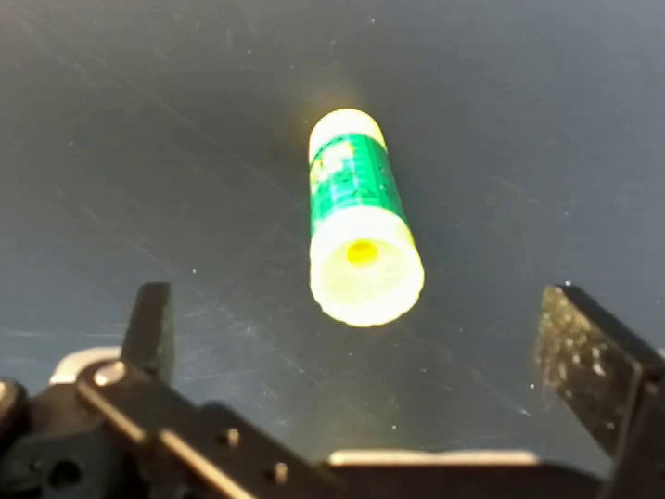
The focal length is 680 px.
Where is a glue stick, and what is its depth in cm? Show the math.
Position in the image: (354, 176)
Opposite edges: (310, 217), (405, 217)
Apparent size = 405 - 310 = 95 px
Real size ≈ 2.9 cm
Distance = focal length × real size / apparent size = 680 × 2.9 / 95 = 20.8 cm
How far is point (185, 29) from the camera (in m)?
0.274
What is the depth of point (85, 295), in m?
0.339
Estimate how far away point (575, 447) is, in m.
0.354
